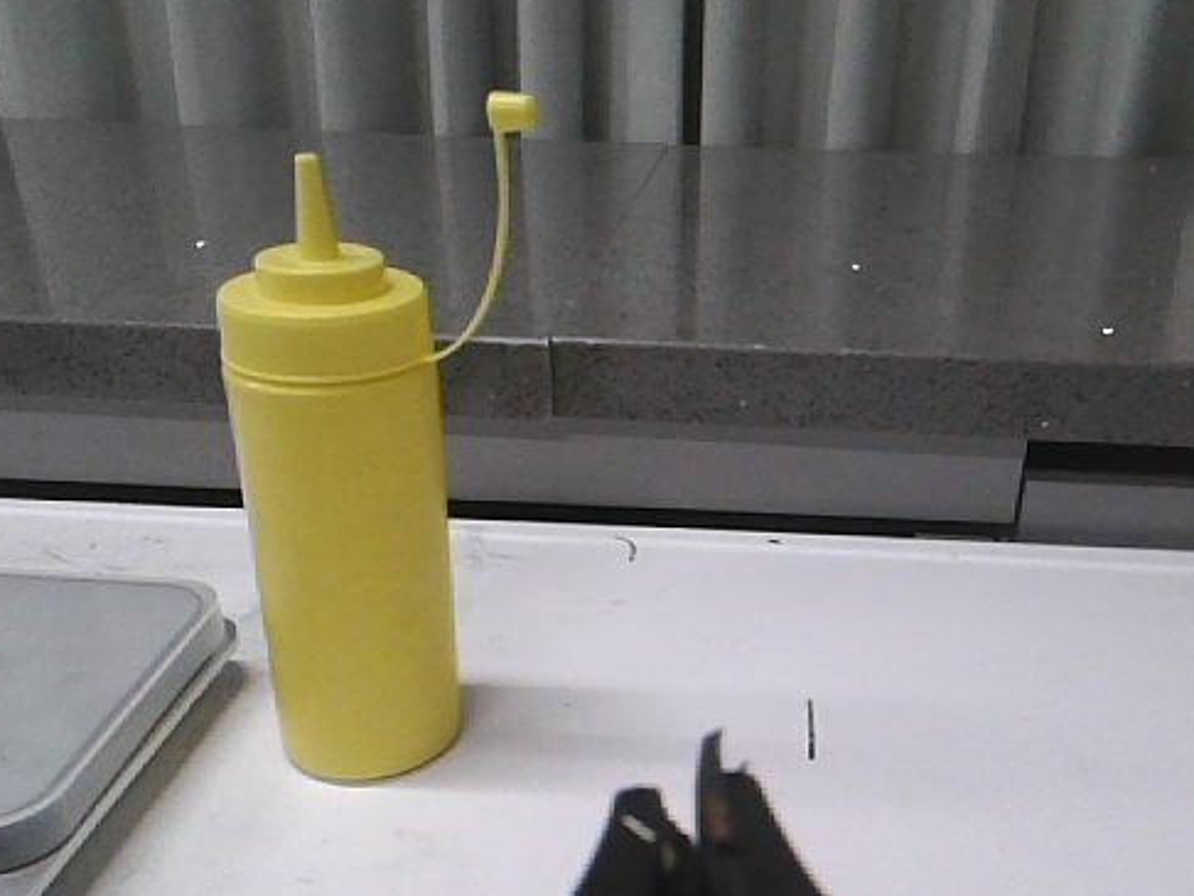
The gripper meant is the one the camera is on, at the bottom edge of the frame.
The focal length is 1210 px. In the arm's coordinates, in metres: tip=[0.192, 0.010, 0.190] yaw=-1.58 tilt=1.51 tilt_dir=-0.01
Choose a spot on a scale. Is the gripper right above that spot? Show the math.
Scale: at (40, 688)
Going straight down, the gripper lands: below the image
Error right in the image ~ -0.212 m
Error up in the image ~ 0.248 m
Image right, in the arm's axes = (cos(yaw), sin(yaw)) = (cos(-1.58), sin(-1.58)) = (-0.009, -1.000)
Image up, in the arm's axes = (-sin(yaw), cos(yaw)) = (1.000, -0.009)
Move = error right * image right + error up * image up = -0.212 * (-0.009, -1.000) + 0.248 * (1.000, -0.009) = (0.250, 0.210) m
Goal = tip + move = (0.192, 0.010) + (0.250, 0.210) = (0.442, 0.220) m
Distance to move = sqrt(0.250**2 + 0.210**2) = 0.326 m
Lined up (within 0.02 m)? 0.326 >= 0.02, so no
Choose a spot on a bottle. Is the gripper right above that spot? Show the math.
Bottle: at (327, 349)
Going straight down, the gripper lands: below the image
Error right in the image ~ -0.101 m
Error up in the image ~ 0.243 m
Image right, in the arm's axes = (cos(yaw), sin(yaw)) = (cos(-1.58), sin(-1.58)) = (-0.009, -1.000)
Image up, in the arm's axes = (-sin(yaw), cos(yaw)) = (1.000, -0.009)
Move = error right * image right + error up * image up = -0.101 * (-0.009, -1.000) + 0.243 * (1.000, -0.009) = (0.244, 0.099) m
Goal = tip + move = (0.192, 0.010) + (0.244, 0.099) = (0.436, 0.109) m
Distance to move = sqrt(0.244**2 + 0.099**2) = 0.263 m
Lined up (within 0.02 m)? 0.263 >= 0.02, so no
